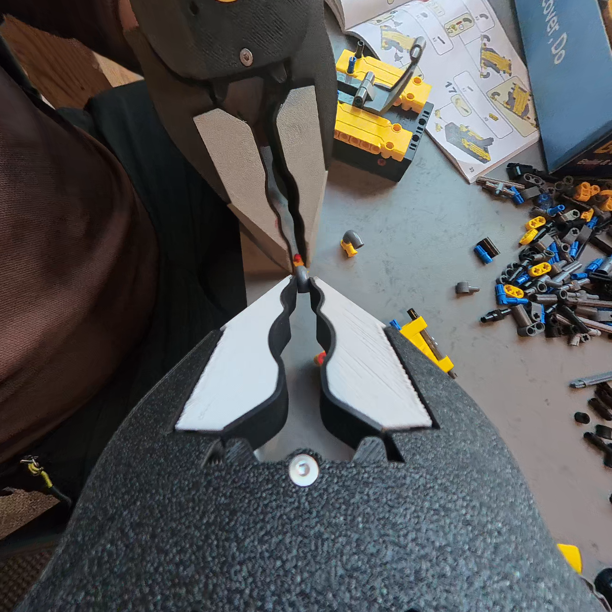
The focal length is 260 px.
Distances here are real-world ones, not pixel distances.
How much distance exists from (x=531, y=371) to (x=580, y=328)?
0.159ft

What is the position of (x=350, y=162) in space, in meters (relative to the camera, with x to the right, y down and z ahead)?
(0.037, -0.118, 0.211)

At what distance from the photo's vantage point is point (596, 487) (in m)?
0.176

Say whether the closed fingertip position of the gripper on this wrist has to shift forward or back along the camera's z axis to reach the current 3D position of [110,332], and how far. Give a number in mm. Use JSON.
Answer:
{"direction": "forward", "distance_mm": 65}

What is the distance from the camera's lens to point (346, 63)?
193 millimetres

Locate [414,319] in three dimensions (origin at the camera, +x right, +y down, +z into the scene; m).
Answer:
(0.075, 0.009, 0.179)

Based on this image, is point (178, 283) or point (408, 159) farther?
point (178, 283)

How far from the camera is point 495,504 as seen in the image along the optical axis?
0.165 ft

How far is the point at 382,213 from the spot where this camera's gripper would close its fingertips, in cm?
10.2

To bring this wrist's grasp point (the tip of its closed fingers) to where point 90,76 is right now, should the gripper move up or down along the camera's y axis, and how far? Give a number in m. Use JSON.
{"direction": "up", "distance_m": 0.566}

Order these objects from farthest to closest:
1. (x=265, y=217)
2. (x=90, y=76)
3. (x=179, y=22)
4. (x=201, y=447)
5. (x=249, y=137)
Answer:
(x=90, y=76)
(x=265, y=217)
(x=249, y=137)
(x=179, y=22)
(x=201, y=447)

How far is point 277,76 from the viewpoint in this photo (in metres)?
0.125

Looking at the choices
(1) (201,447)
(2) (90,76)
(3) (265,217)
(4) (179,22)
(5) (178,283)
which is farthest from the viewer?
(2) (90,76)

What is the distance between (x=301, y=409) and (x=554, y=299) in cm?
20.6

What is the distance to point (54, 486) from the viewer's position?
0.236m

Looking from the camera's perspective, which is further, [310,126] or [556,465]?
[556,465]

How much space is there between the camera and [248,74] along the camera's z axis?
12.1cm

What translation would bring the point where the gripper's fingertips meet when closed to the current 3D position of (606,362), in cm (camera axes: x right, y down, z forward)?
(22.7, 5.6, 4.1)

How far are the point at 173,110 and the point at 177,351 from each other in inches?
8.23

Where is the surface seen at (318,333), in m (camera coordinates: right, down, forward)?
(0.005, 0.012, 0.114)

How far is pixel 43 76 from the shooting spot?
2.001ft

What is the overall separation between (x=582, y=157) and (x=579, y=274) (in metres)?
0.090

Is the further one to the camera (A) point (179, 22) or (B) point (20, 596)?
(B) point (20, 596)

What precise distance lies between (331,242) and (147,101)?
30.9cm

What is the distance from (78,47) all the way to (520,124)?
91.7cm

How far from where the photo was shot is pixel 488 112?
0.231m

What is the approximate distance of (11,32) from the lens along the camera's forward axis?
1.719 ft
